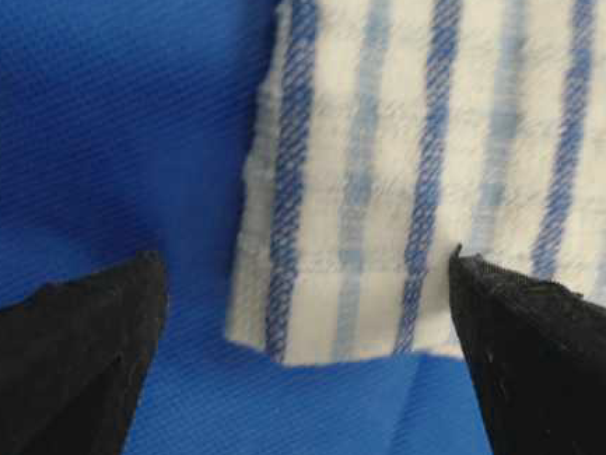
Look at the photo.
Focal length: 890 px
Prompt: What's the range from the camera to the point at (266, 188), in centimeters? Roughly is fine. Reply in plain English.
Response: In camera coordinates, the point at (266, 188) has a depth of 15 cm.

Prompt: Does the towel at (497, 83) sit beyond the 10 cm mark from the camera? Answer 'can't see it' if you can't see it.
Response: yes

Prompt: From this vantage point, how far off is the point at (399, 25), in centimeters? Roughly is fine. Reply in plain English.
Response: The range from the camera to the point at (399, 25) is 15 cm.

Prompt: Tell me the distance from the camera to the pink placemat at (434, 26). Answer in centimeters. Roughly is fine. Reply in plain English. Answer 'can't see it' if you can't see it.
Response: can't see it

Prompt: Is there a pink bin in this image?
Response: no

